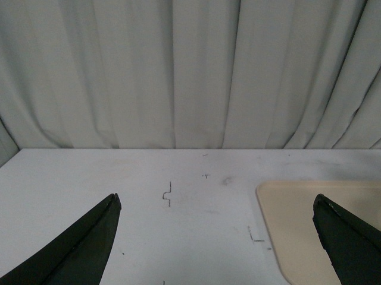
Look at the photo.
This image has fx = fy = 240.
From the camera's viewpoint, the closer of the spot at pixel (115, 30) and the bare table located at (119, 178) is the spot at pixel (115, 30).
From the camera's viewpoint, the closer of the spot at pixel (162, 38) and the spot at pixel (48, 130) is the spot at pixel (162, 38).
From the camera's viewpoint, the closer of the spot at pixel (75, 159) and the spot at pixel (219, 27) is the spot at pixel (219, 27).
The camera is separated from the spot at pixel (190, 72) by 18.9 inches.
